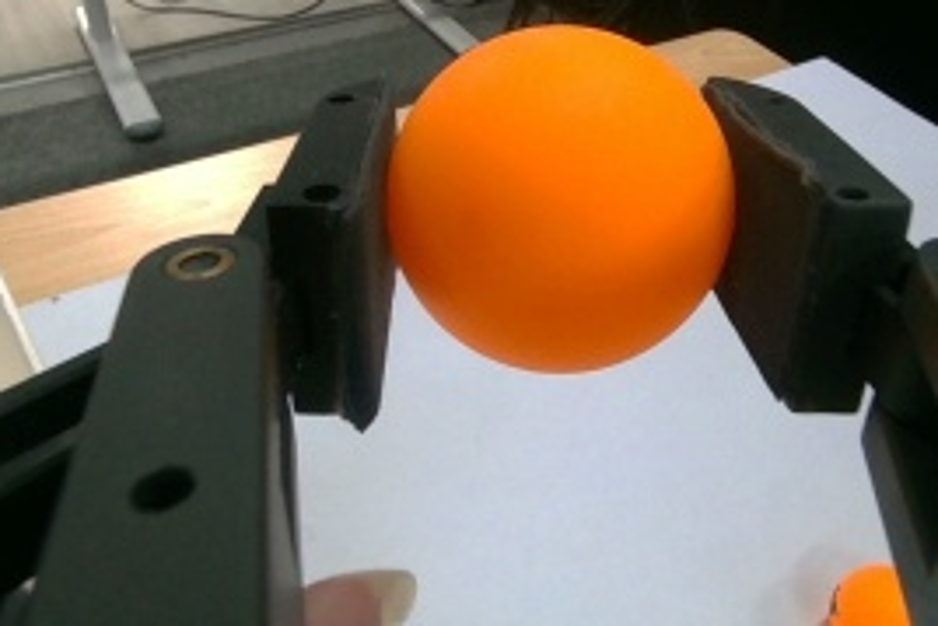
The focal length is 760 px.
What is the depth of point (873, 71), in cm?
136.7
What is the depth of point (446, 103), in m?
0.10
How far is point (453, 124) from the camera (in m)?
0.10
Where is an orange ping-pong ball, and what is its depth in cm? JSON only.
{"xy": [558, 176], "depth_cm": 9.1}
